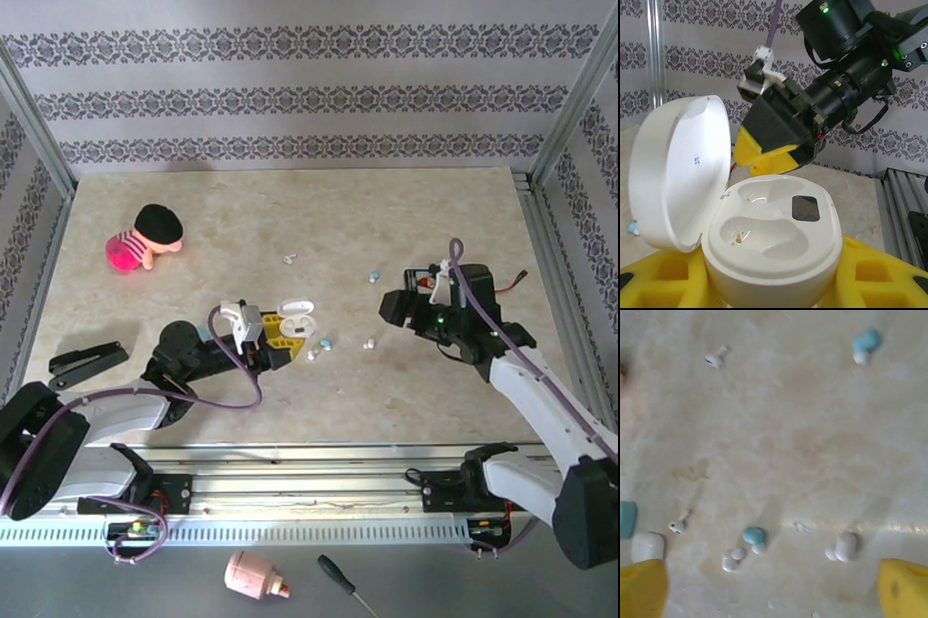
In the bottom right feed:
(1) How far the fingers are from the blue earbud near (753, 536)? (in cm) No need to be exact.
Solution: Around 17 centimetres to the blue earbud near (753, 536).
